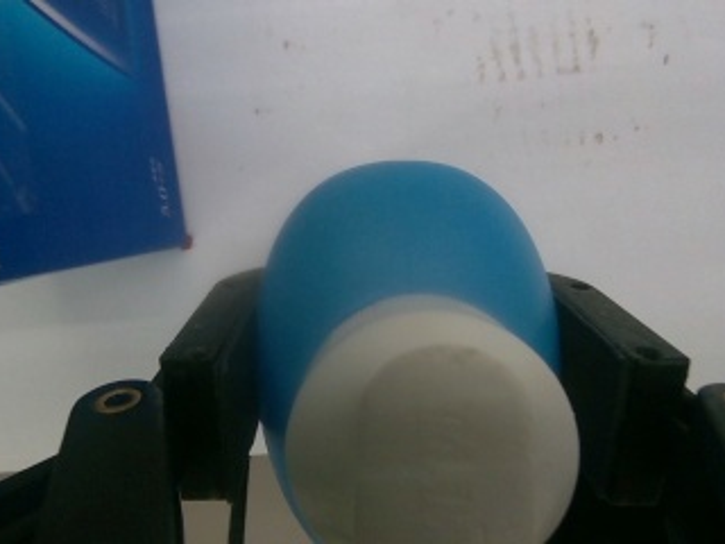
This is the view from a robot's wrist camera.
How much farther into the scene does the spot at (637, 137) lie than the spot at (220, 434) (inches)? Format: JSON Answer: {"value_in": 8.9}
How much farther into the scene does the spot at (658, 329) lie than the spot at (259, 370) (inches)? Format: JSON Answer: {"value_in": 9.3}
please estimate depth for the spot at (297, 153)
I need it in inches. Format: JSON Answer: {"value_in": 11.6}
